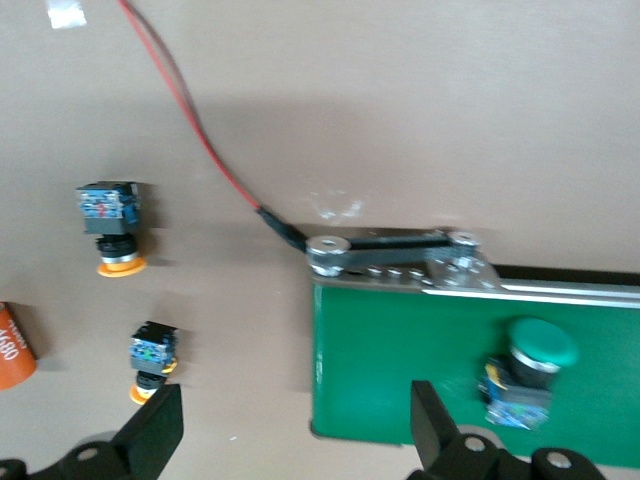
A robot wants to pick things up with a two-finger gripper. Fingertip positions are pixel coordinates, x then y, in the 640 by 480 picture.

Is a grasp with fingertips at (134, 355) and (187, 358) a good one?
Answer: Yes

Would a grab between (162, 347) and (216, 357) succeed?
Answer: No

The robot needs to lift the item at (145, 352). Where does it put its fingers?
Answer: [[127, 343], [190, 363]]

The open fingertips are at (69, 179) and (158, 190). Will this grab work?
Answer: Yes

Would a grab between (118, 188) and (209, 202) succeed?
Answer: No

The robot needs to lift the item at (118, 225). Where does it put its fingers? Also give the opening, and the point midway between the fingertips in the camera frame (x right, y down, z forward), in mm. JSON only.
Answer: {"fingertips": [[104, 167], [128, 240]], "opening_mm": 66, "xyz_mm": [-178, -34, 333]}

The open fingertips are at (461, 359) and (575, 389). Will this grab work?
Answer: Yes

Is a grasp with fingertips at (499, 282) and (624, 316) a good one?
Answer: No

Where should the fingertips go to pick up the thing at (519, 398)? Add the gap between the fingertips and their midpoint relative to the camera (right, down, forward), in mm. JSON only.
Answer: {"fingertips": [[473, 370], [560, 388]], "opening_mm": 64, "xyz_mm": [141, 98, 280]}

